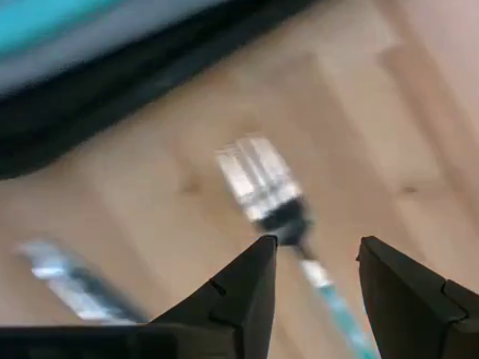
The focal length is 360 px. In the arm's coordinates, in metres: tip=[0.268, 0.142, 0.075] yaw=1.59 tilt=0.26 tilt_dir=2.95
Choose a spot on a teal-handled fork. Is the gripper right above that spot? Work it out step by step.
Teal-handled fork: pixel (273, 207)
Where the gripper would land: (300, 212)
Offset right in the picture ≈ -0.015 m
Offset up in the picture ≈ 0.002 m
Picture right, in the arm's axes = (cos(yaw), sin(yaw)) = (cos(1.59), sin(1.59)) = (-0.019, 1.000)
Picture up, in the arm's axes = (-sin(yaw), cos(yaw)) = (-1.000, -0.019)
Move = offset right × picture right + offset up × picture up = -0.015 × (-0.019, 1.000) + 0.002 × (-1.000, -0.019) = (-0.002, -0.015) m
Goal = tip + move = (0.268, 0.142) + (-0.002, -0.015) = (0.266, 0.127) m
Length of the move = √((-0.002)² + (-0.015)²) = 0.015 m
Lined up (within 0.02 m)? 0.015 < 0.02, so yes
